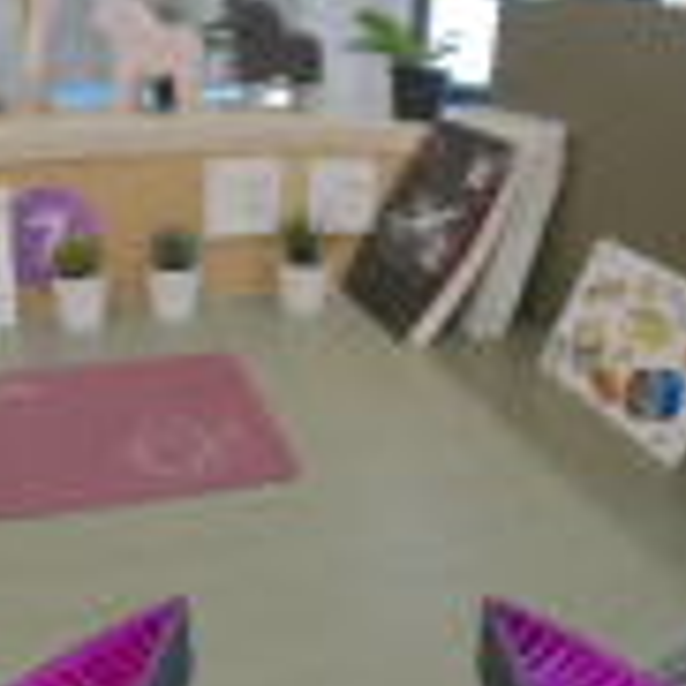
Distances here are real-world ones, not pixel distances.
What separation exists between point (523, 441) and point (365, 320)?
26.9 cm

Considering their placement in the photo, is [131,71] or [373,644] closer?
[373,644]

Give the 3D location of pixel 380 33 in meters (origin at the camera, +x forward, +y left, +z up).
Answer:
(0.794, -0.051, 0.403)

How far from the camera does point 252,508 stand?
1.458ft

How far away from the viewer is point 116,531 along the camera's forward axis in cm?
40.7

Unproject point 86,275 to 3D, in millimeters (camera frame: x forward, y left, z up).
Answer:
(666, 273, 73)

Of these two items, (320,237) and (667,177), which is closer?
(667,177)

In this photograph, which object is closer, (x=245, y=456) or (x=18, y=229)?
(x=245, y=456)

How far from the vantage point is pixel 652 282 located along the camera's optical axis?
586mm

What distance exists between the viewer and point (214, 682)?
30.8cm

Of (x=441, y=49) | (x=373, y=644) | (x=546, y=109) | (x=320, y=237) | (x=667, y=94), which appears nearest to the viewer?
(x=373, y=644)

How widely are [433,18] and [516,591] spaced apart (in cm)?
121.0

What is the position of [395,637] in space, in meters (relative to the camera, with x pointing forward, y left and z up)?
(0.349, -0.031, -0.167)

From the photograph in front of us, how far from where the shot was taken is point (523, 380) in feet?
2.14

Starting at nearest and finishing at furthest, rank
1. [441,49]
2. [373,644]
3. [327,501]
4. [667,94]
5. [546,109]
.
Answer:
[373,644], [327,501], [667,94], [546,109], [441,49]

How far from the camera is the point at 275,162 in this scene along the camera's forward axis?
738mm

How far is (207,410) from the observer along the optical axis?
547mm

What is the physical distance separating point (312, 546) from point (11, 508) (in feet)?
0.69

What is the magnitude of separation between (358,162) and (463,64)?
0.78m

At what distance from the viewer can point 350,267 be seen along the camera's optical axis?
828 millimetres

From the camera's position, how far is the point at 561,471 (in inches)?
20.14

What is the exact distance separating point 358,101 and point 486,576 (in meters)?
0.76

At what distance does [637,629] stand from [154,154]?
639 millimetres
